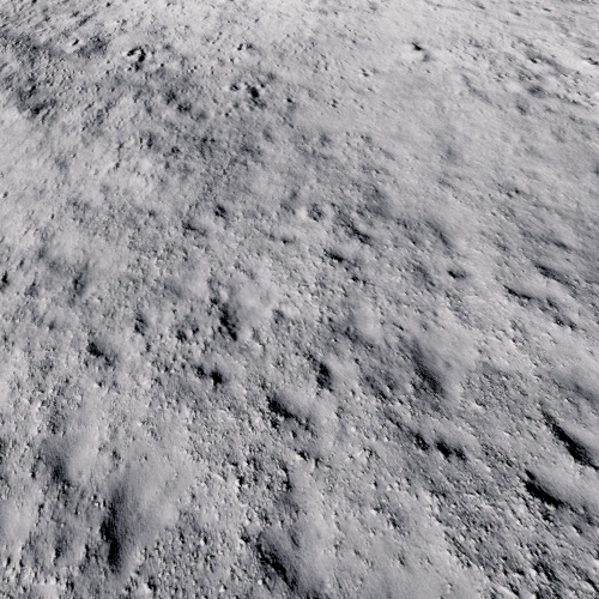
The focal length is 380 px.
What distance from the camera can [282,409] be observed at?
23.1ft

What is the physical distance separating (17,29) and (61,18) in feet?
9.45

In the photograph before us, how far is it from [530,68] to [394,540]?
59.7ft

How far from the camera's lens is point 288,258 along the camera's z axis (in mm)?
9545

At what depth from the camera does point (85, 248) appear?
32.4ft

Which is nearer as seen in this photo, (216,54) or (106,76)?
(106,76)

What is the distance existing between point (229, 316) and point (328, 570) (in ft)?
15.7

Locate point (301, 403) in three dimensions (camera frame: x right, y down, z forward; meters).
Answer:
(0.00, 1.85, 7.13)

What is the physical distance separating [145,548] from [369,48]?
20.4 meters

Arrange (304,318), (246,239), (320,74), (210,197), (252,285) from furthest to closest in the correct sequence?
(320,74) → (210,197) → (246,239) → (252,285) → (304,318)

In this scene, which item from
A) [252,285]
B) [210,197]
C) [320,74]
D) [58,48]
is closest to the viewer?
[252,285]

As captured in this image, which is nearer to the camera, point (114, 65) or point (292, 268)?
point (292, 268)

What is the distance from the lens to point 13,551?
220 inches

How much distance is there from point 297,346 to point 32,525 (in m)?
5.17

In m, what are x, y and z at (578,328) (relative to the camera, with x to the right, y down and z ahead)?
(5.51, 0.54, 8.20)

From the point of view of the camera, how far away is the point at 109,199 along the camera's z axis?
440 inches

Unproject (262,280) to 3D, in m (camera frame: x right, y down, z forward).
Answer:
(-0.90, -0.47, 9.10)

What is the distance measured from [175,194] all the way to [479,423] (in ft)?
31.6

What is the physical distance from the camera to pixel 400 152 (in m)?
12.5

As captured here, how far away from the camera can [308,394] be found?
23.8ft

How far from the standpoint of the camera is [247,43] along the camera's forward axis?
18571mm

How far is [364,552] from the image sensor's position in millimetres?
5694

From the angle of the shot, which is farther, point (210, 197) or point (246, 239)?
point (210, 197)
